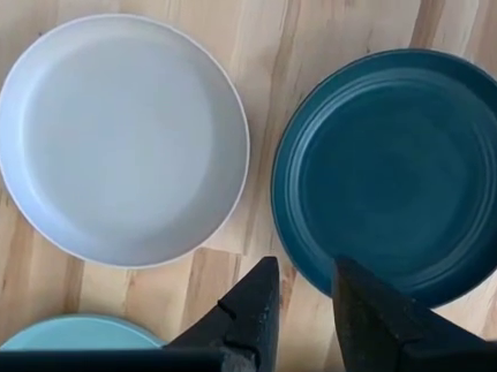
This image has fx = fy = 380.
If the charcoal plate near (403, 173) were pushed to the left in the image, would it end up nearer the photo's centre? yes
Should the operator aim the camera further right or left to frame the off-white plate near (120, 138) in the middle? left
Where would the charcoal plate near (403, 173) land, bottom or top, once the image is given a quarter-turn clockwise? bottom
